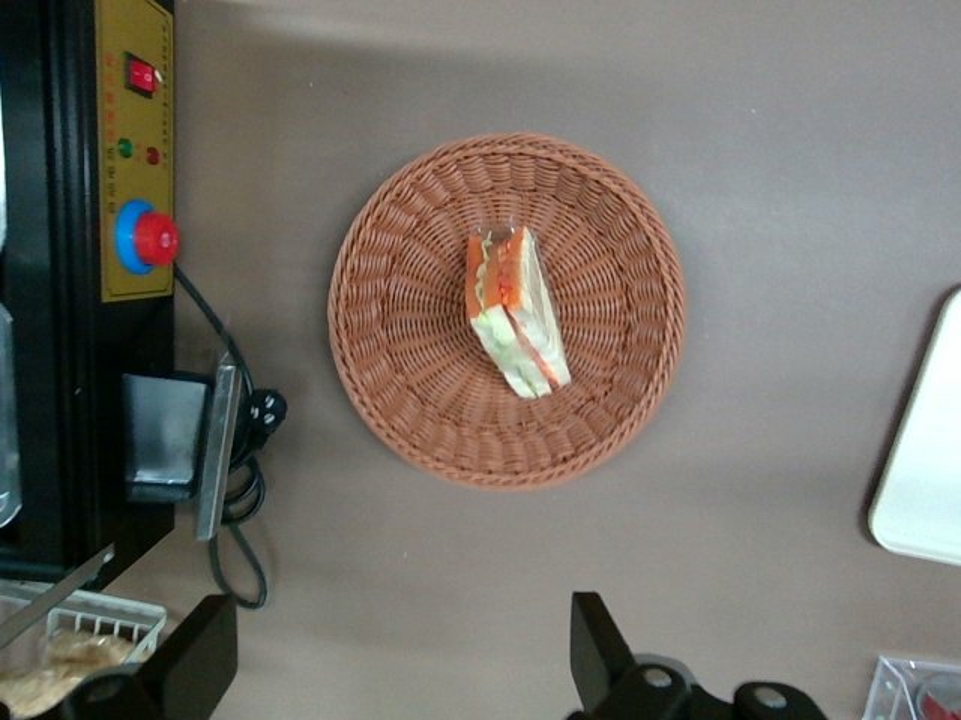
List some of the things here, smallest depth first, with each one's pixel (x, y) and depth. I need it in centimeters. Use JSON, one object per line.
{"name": "black machine", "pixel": [89, 236], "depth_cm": 39.9}
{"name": "wrapped sandwich", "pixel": [509, 308], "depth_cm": 40.1}
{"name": "brown wicker basket", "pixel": [409, 359], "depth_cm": 52.7}
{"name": "packaged bread", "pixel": [71, 656], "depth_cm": 55.0}
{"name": "white tray", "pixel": [916, 509], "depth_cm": 55.6}
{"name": "white plastic basket", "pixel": [138, 623], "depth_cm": 56.3}
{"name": "clear plastic container", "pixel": [901, 689], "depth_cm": 59.4}

